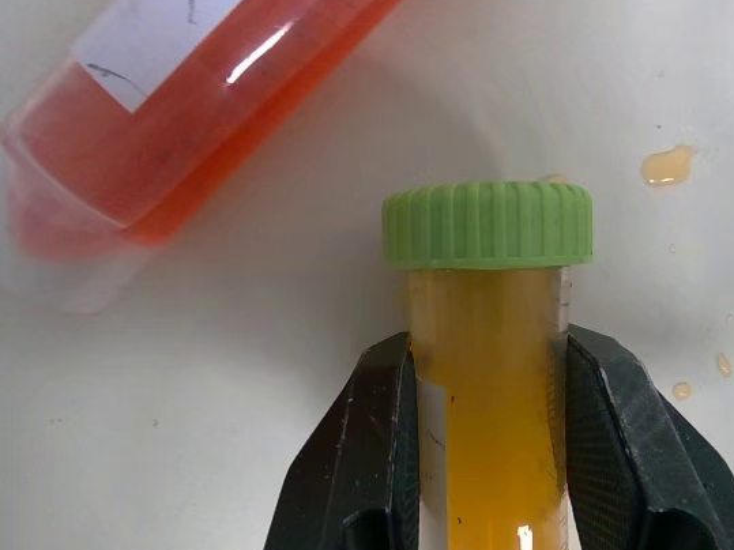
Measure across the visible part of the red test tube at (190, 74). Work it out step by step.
Physical size ≈ 2.9 cm
Edge pixels: (115, 2), (260, 143)
Size in pixels = sqrt((260 - 115)^2 + (143 - 2)^2) = 202 px
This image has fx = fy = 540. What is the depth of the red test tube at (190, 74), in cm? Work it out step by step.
Depth = focal length * physical size / size in pixels = 540 * 2.9 / 202 = 7.8 cm
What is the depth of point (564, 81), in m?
0.099
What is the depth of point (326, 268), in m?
0.097
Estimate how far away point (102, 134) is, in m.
0.072
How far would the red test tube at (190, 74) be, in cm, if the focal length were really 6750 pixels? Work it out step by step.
Depth = focal length * physical size / size in pixels = 6750 * 2.9 / 202 = 96.9 cm
